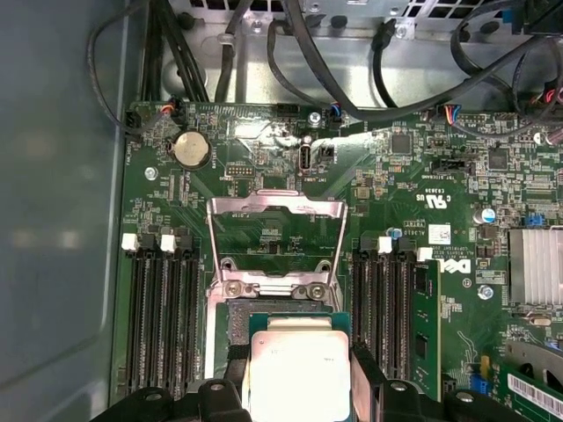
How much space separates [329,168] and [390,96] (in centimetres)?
6.6

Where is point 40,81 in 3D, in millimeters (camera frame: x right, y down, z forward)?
(-92, -51, 133)

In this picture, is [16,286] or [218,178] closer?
[16,286]

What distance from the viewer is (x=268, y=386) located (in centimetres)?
14.5

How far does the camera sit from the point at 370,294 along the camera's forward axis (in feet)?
0.639

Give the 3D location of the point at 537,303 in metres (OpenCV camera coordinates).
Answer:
(0.143, 0.050, 0.192)

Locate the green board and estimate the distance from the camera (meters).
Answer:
(175,193), 0.202 meters

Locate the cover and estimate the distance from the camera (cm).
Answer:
(274, 200), 14.9 cm

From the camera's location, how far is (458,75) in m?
0.224

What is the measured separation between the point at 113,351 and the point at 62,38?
0.158 m

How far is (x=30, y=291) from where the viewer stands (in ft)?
0.432

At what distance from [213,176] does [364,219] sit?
0.299ft

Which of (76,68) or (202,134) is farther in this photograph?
(202,134)

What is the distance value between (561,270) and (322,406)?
6.11 inches

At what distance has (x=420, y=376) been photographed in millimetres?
179

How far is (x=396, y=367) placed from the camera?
19.2 cm

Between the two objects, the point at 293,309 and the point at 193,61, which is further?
the point at 193,61

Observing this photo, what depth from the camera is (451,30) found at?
0.745 ft

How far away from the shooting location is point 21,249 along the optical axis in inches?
4.96
